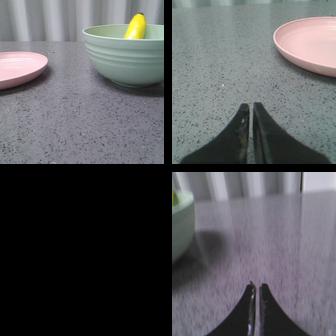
Tell me the distance from the viewpoint to the pink plate at column 322, row 45. Answer in a sentence.
From the look of it, the pink plate at column 322, row 45 is 11.8 inches from the camera.

Tell me the distance from the viewpoint to point column 247, row 134. Answer in a sentence.
From the look of it, point column 247, row 134 is 2.9 inches from the camera.

Tell me the distance from the viewpoint to point column 324, row 69. Answer in a sentence.
From the look of it, point column 324, row 69 is 8.0 inches from the camera.

Tell me the distance from the viewpoint to point column 262, row 36. Answer in a sentence.
From the look of it, point column 262, row 36 is 13.9 inches from the camera.

